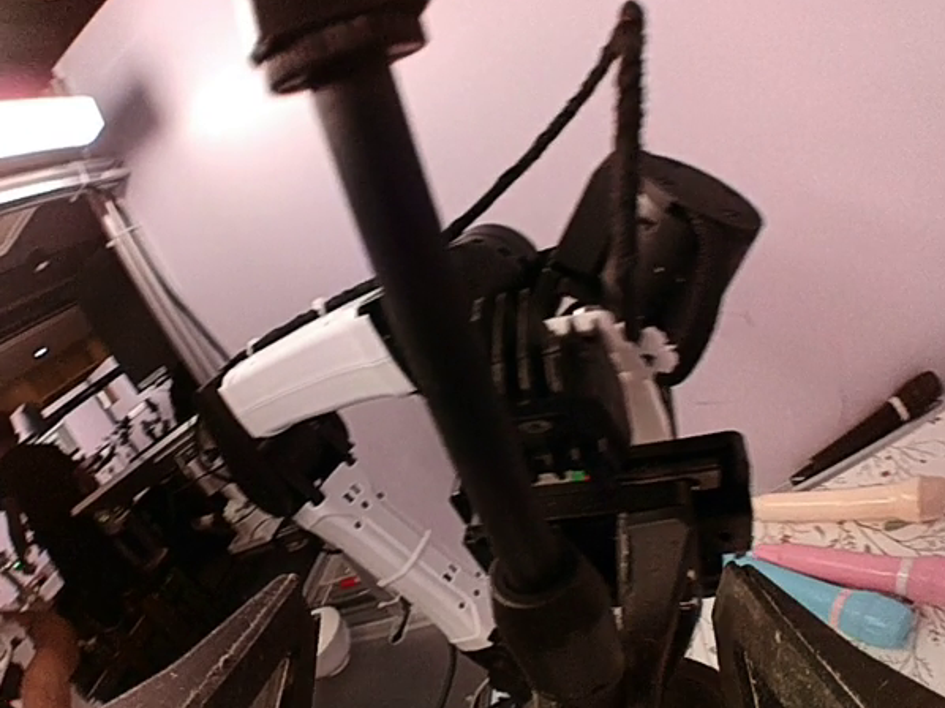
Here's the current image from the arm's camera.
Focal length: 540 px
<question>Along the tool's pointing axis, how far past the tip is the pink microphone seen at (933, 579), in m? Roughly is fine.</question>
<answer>0.14 meters</answer>
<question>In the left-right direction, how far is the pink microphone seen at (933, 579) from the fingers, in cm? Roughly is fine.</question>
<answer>36 centimeters to the right</answer>
